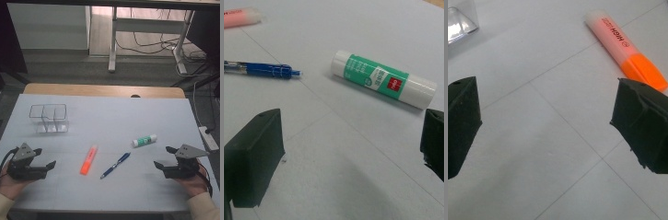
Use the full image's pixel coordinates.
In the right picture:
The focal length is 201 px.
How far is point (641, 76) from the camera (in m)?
0.180
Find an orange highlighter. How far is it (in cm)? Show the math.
Pixel: (626, 49)
Opposite edges: (615, 62), (634, 45)
Apparent size = sqrt((634 - 615)^2 + (62 - 45)^2) = 25 px
Real size ≈ 2.4 cm
Depth = focal length * real size / apparent size = 201 * 2.4 / 25 = 19.3 cm
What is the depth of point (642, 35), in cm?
22.7
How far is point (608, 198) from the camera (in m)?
0.137
